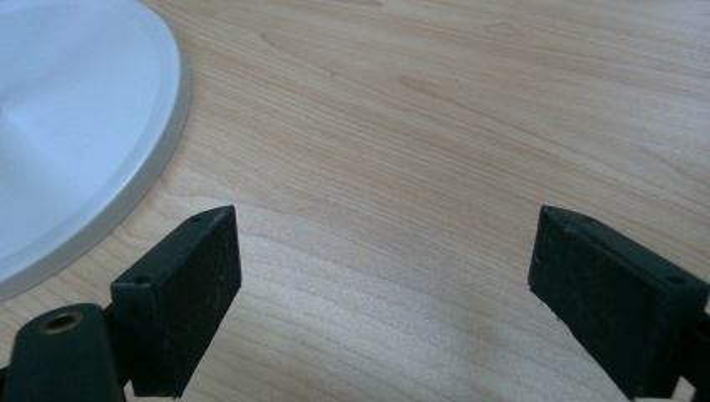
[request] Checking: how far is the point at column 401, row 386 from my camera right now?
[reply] 127 mm
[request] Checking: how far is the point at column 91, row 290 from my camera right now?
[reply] 152 mm
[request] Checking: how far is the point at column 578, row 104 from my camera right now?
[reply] 176 mm
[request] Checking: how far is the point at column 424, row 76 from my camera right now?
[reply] 193 mm
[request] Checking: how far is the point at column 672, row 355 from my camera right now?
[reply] 64 mm
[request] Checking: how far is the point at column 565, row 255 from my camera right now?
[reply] 84 mm
